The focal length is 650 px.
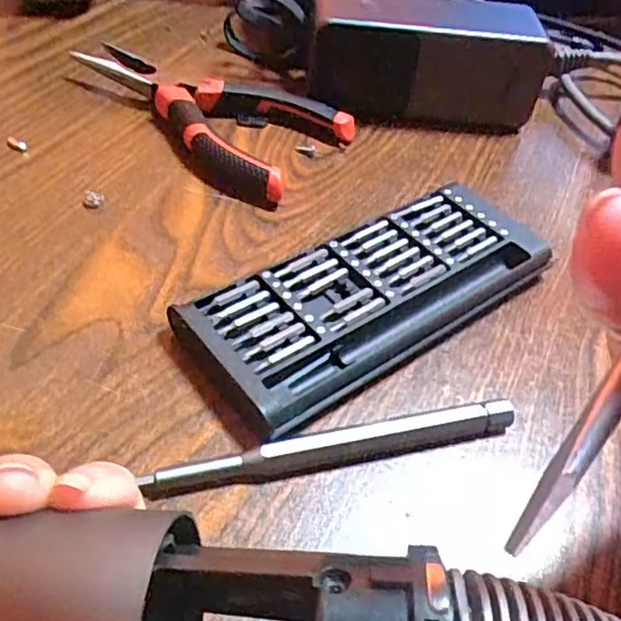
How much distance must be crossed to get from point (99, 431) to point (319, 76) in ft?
0.872

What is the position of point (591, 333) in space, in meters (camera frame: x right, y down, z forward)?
(0.118, 0.010, 0.272)

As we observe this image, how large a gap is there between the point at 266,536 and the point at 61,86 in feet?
0.916

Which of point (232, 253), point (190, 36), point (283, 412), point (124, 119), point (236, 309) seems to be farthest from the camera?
point (190, 36)

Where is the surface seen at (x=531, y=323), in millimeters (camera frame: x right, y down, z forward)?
(93, 6, 273)

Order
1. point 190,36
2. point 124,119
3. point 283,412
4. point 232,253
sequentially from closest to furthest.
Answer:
point 283,412 → point 232,253 → point 124,119 → point 190,36

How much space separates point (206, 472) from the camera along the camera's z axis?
0.204m

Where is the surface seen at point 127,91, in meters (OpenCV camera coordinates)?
(-0.099, -0.119, 0.350)

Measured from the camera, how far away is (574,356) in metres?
0.262

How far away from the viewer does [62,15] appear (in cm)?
40.3

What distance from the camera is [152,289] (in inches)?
10.31

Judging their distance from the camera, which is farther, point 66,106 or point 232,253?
point 66,106

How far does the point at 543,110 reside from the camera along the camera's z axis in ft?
1.319

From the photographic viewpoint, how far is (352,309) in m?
0.249

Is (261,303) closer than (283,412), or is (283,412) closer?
(283,412)

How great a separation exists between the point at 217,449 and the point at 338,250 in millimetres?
99

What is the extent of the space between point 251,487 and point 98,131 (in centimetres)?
21.3

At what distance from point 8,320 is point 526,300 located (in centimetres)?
21.2

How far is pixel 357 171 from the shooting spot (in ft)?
1.091

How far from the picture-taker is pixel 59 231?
0.278 metres

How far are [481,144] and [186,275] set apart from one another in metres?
0.190

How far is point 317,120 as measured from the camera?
34.5 cm

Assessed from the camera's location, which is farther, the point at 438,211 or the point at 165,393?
the point at 438,211
